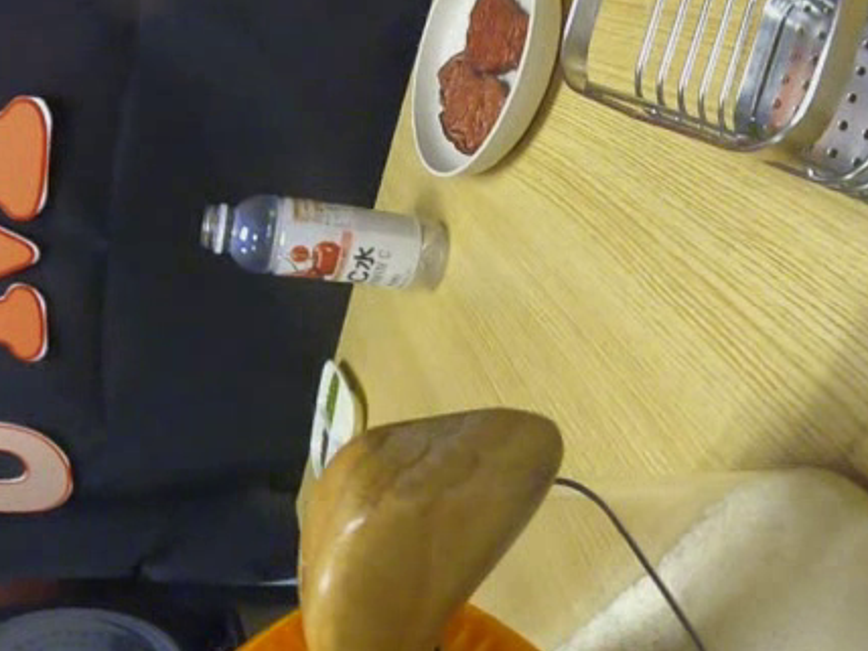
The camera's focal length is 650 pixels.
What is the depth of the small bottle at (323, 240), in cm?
47.9
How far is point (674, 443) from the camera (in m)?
0.246
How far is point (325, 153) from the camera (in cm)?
68.8
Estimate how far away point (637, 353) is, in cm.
27.9
